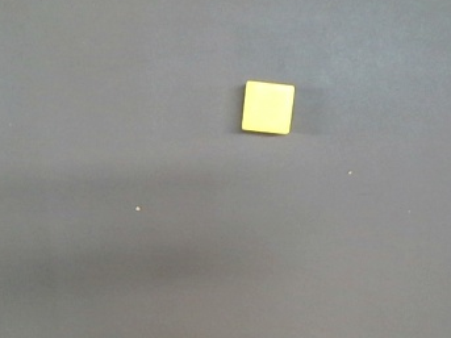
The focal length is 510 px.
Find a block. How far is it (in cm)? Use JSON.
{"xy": [268, 107], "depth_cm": 52.0}
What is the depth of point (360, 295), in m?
0.601
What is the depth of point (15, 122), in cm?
57.8
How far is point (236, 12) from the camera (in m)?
0.549
